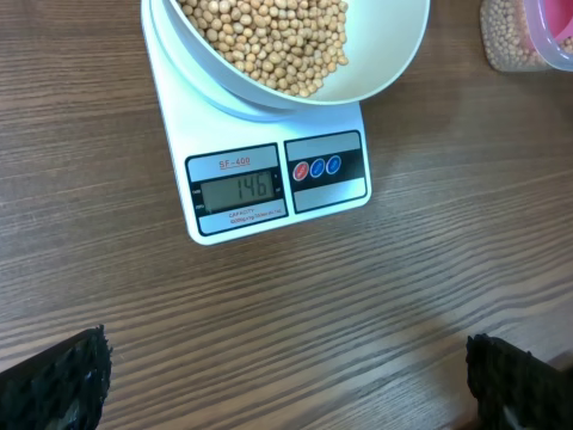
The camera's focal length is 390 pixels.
Could you estimate how far the container at (524, 49) is from the camera in m? Tell me briefly. -> Roughly 0.360m.
What is the current distance between the fingertips and the scale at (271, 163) in m? Tell me briefly. -> The fingertips are 0.201m from the scale.
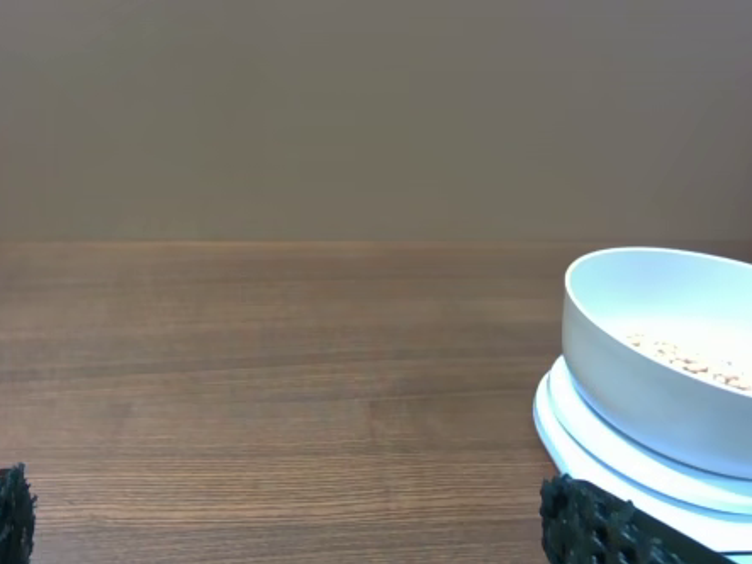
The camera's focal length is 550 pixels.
Could you estimate how far the white bowl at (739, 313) is from the camera in m? Tell me briefly. -> Roughly 0.352m.
